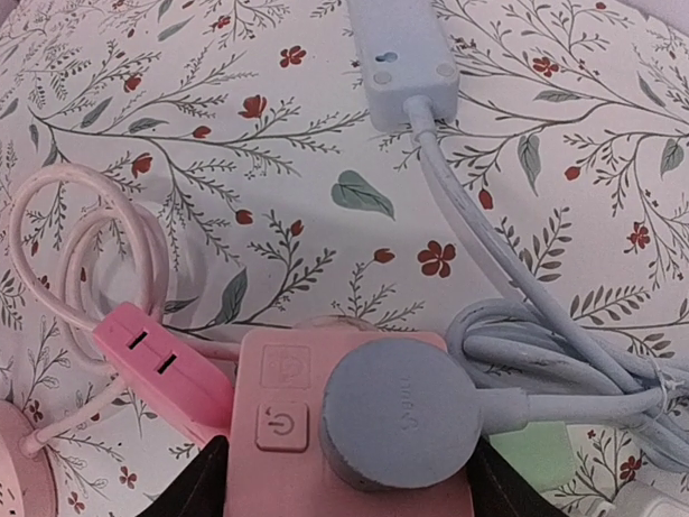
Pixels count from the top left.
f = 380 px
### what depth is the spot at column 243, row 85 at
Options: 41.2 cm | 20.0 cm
20.0 cm

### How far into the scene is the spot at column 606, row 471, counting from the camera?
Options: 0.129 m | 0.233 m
0.129 m

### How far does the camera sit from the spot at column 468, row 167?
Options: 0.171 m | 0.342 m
0.171 m

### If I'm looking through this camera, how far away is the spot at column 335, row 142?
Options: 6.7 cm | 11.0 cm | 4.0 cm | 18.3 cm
18.3 cm

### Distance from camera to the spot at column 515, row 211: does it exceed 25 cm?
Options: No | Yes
No

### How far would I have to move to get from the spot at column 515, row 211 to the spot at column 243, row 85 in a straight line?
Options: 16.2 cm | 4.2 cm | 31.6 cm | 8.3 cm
16.2 cm

